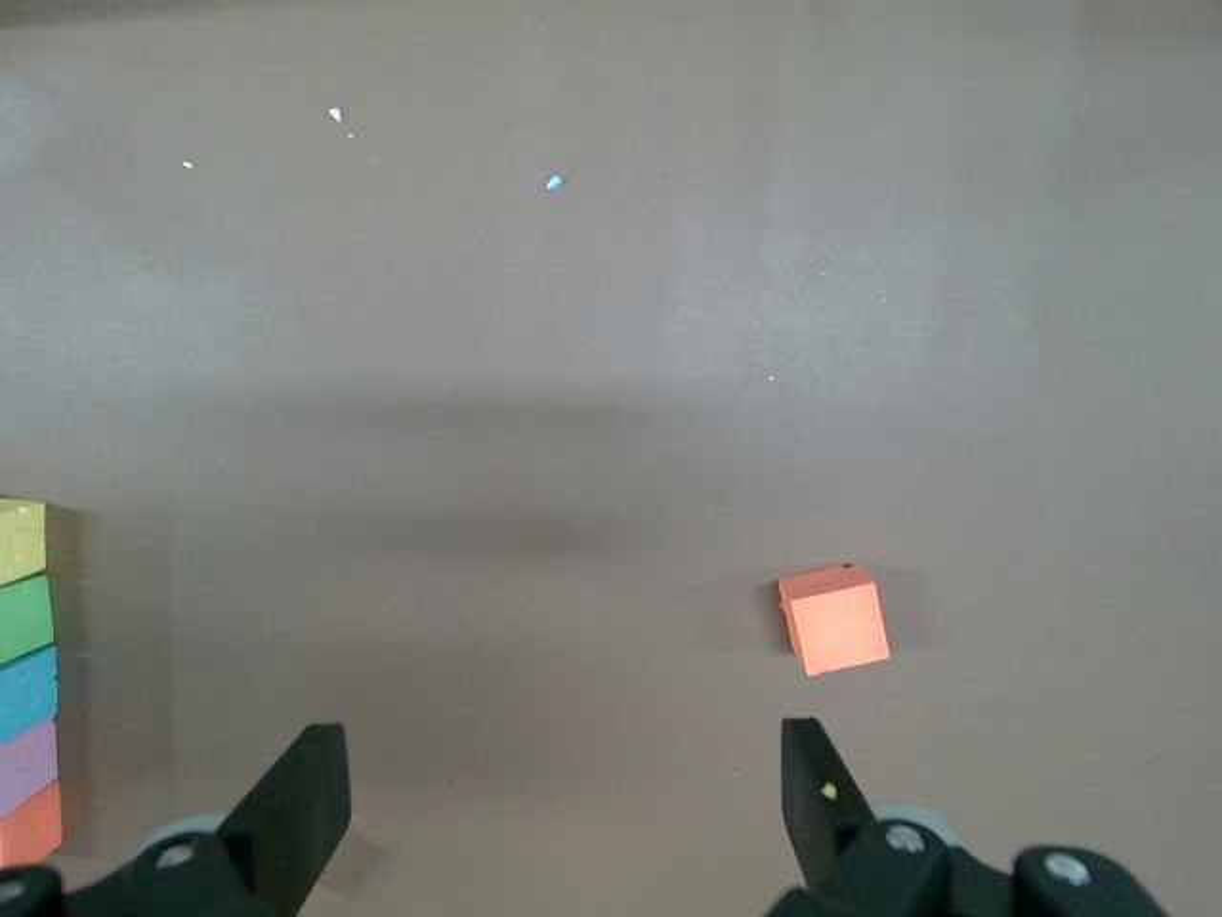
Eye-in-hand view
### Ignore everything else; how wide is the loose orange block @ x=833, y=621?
6.8 cm

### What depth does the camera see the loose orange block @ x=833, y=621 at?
53.0 cm

